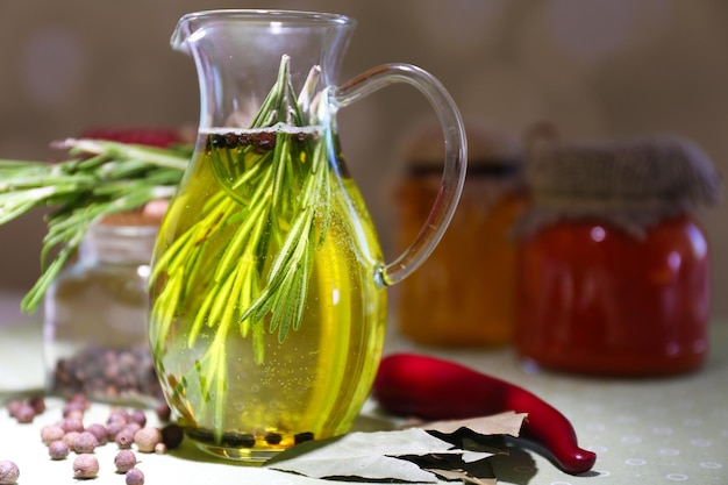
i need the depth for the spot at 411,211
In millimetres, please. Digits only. 647
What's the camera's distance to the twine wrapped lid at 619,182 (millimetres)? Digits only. 561
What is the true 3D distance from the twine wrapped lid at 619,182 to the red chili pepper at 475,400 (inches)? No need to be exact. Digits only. 5
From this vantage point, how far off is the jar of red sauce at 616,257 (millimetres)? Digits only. 562
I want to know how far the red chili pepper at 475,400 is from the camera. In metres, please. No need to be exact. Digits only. 0.48
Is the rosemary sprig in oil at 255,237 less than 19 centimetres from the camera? No
